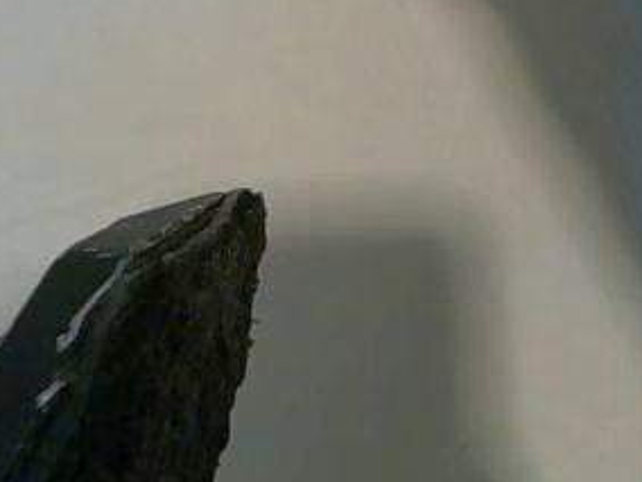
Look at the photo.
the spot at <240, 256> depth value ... 0.10 meters
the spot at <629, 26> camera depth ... 0.14 meters
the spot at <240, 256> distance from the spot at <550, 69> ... 0.06 meters
